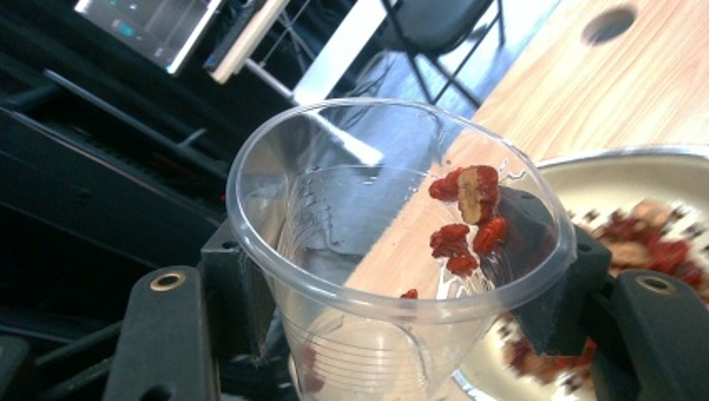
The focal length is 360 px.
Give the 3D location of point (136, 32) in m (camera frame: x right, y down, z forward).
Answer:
(-0.821, -0.634, 1.354)

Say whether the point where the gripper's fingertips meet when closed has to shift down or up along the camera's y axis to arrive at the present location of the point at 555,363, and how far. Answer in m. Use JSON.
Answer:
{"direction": "down", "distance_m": 0.073}

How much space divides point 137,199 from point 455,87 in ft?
3.366

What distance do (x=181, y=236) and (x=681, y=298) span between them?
135.4 cm

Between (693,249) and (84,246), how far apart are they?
138.9 centimetres

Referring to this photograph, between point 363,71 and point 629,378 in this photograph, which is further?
point 363,71

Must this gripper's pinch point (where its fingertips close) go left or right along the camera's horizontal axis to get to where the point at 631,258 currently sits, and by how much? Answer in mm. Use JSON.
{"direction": "right", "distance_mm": 114}

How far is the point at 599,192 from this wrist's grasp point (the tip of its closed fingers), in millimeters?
158

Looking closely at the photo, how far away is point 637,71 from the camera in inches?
13.35

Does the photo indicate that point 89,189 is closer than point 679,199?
No

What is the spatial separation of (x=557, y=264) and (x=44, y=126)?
1.310 metres

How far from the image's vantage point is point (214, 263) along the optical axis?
7.5 cm

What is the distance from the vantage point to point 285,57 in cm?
183.5

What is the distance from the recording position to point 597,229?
0.651ft

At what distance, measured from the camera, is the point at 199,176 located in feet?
6.031

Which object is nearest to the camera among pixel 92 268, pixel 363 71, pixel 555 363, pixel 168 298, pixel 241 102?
pixel 168 298

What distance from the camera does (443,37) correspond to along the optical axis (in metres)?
0.932

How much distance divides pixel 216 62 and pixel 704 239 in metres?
1.471

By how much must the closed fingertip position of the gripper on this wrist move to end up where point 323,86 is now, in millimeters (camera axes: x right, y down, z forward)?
(-157, -553, 1606)

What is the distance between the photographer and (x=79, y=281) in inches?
45.23

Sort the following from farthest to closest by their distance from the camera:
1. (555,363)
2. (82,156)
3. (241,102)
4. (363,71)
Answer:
(363,71) → (241,102) → (82,156) → (555,363)

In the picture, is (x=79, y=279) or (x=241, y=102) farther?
(x=241, y=102)

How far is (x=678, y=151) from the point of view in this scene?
16.9 centimetres

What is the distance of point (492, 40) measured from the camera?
1420 mm

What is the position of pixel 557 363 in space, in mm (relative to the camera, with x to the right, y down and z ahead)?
(101, 81, 179)

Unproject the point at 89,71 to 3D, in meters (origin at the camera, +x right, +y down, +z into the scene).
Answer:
(-1.136, -0.558, 1.542)

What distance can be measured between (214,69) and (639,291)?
1.483m
